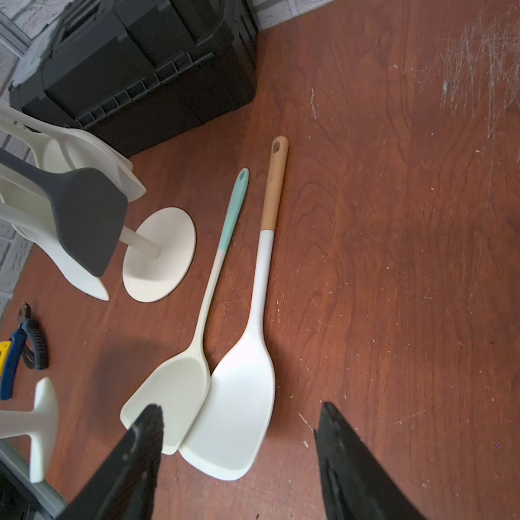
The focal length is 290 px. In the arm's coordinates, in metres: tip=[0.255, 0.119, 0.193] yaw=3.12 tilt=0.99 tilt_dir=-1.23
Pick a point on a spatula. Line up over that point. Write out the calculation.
Spatula: at (175, 387)
Where the gripper would land: (349, 410)
Gap right in the image ≈ -0.171 m
Gap up in the image ≈ 0.017 m
Image right, in the arm's axes = (cos(yaw), sin(yaw)) = (cos(3.12), sin(3.12)) = (-1.000, 0.022)
Image up, in the arm's axes = (-sin(yaw), cos(yaw)) = (-0.022, -1.000)
Move = gap right × image right + gap up × image up = -0.171 × (-1.000, 0.022) + 0.017 × (-0.022, -1.000) = (0.171, -0.021) m
New position = tip + move = (0.255, 0.119) + (0.171, -0.021) = (0.426, 0.098) m
Length of the move = √(0.171² + (-0.021)²) = 0.172 m
Already lined up (within 0.02 m)? 0.172 ≥ 0.02, so no
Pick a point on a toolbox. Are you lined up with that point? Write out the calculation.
Toolbox: at (144, 67)
Where the gripper would land: (349, 410)
Gap right in the image ≈ -0.186 m
Gap up in the image ≈ 0.380 m
Image right, in the arm's axes = (cos(yaw), sin(yaw)) = (cos(3.12), sin(3.12)) = (-1.000, 0.022)
Image up, in the arm's axes = (-sin(yaw), cos(yaw)) = (-0.022, -1.000)
Move = gap right × image right + gap up × image up = -0.186 × (-1.000, 0.022) + 0.380 × (-0.022, -1.000) = (0.178, -0.384) m
New position = tip + move = (0.255, 0.119) + (0.178, -0.384) = (0.433, -0.265) m
Length of the move = √(0.178² + (-0.384)²) = 0.423 m
Lined up (within 0.02 m)? 0.423 ≥ 0.02, so no
